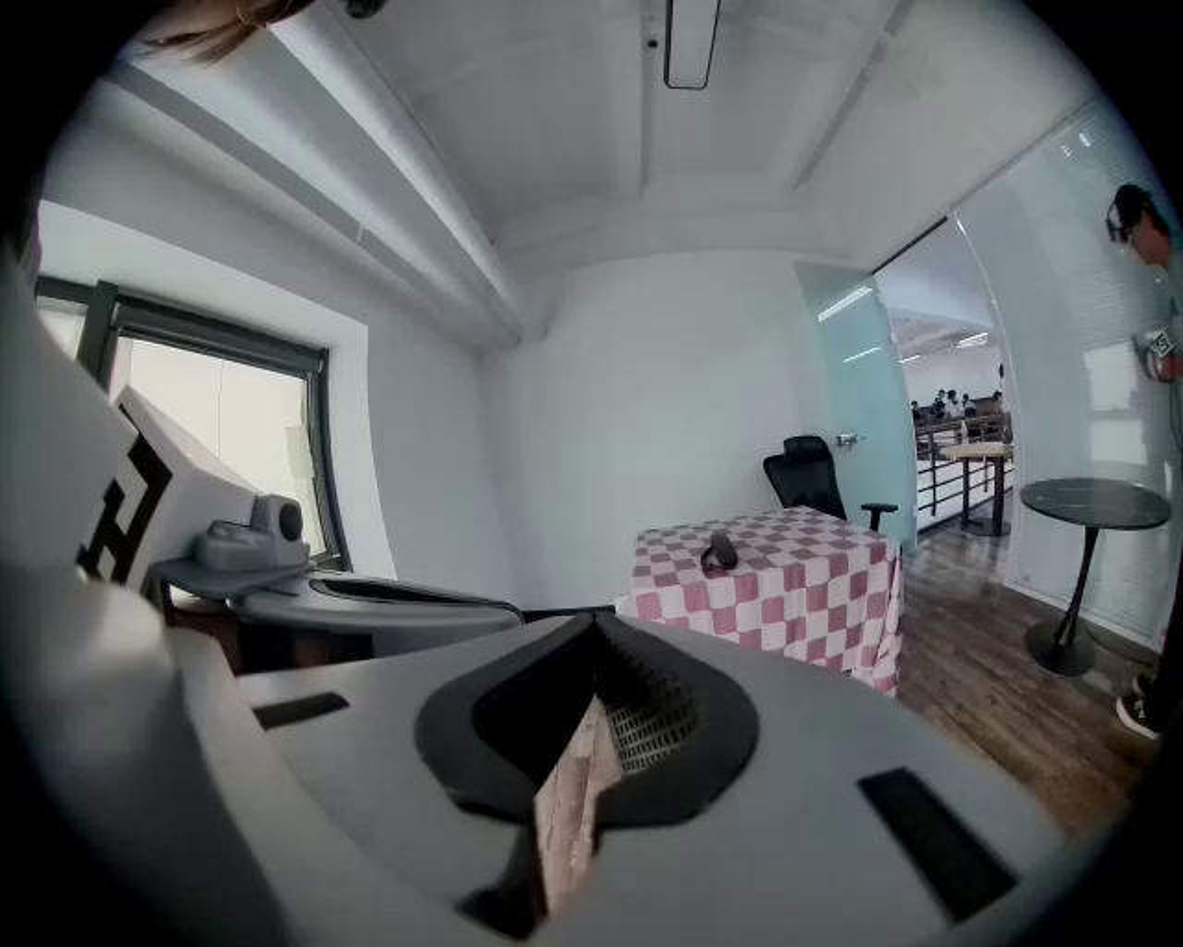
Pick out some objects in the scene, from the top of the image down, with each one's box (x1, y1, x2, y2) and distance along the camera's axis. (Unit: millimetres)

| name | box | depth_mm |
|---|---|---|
| black office chair | [763, 437, 898, 531] | 1534 |
| pink checkered tablecloth | [616, 507, 902, 695] | 613 |

